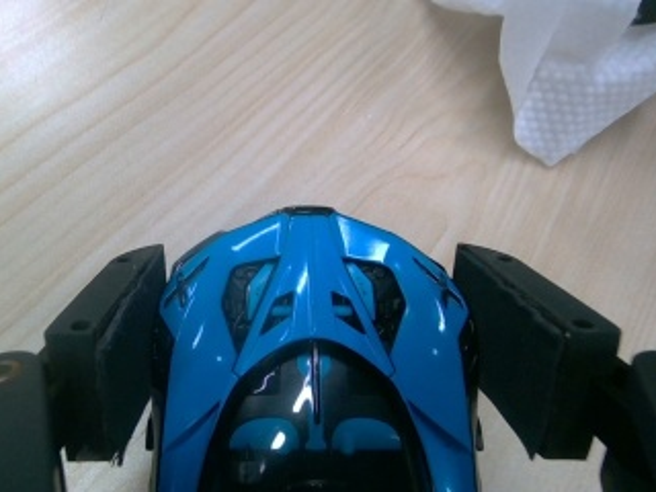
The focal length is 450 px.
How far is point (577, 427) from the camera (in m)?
0.067
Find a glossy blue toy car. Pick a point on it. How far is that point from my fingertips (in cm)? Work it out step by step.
Where the fingertips would meet: pixel (304, 275), depth ≈ 11.4 cm
Glossy blue toy car: pixel (316, 367), depth ≈ 7.4 cm
Forward = object depth − fingertip depth = 7.4 − 11.4 = -4.0 cm
Right of the fingertips ≈ -0.1 cm
Down from the fingertips ≈ 1.3 cm
Straight-line distance = √(forward² + right² + down²) = √((-4.0)² + (-0.1)² + 1.3²) = 4.2 cm
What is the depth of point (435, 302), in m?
0.082
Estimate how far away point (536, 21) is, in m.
0.148
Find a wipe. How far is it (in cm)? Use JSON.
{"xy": [585, 62], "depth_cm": 14.8}
